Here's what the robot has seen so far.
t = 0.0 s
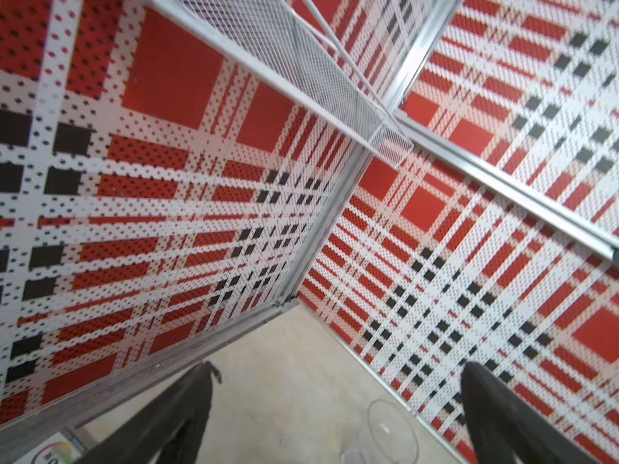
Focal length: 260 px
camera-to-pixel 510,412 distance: 6.6 centimeters
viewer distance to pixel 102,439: 29.7 centimeters
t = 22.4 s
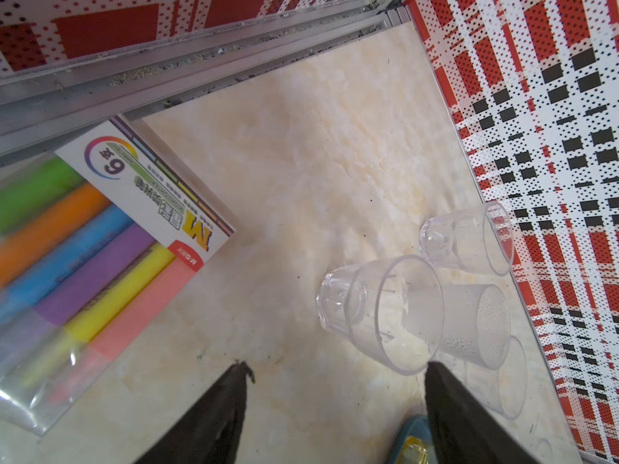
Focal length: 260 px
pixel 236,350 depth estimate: 21.4 centimeters
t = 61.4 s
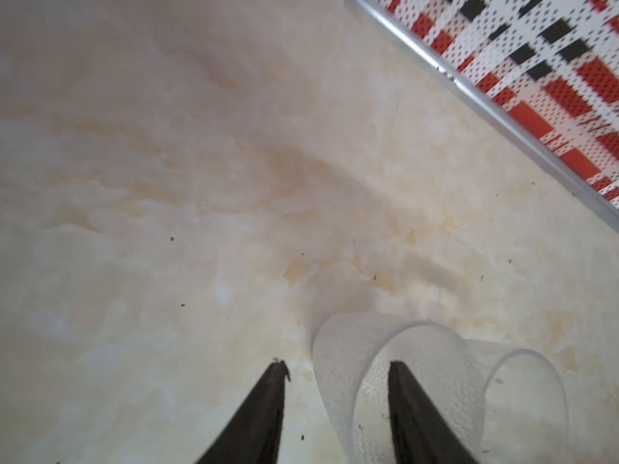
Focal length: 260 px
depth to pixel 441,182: 25.9 centimeters
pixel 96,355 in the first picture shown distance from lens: 35.7 centimeters
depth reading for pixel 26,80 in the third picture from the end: 17.7 centimeters
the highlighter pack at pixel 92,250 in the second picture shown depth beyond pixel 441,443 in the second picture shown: 8.6 centimeters
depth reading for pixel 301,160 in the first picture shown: 44.0 centimeters
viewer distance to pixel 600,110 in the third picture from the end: 36.4 centimeters
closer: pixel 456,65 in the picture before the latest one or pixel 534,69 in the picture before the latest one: pixel 534,69 in the picture before the latest one
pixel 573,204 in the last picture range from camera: 32.0 centimeters
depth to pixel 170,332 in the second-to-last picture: 19.4 centimeters
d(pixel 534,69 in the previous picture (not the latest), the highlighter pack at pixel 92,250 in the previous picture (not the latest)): 55.1 centimeters
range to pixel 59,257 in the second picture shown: 15.9 centimeters
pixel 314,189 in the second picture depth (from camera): 26.7 centimeters
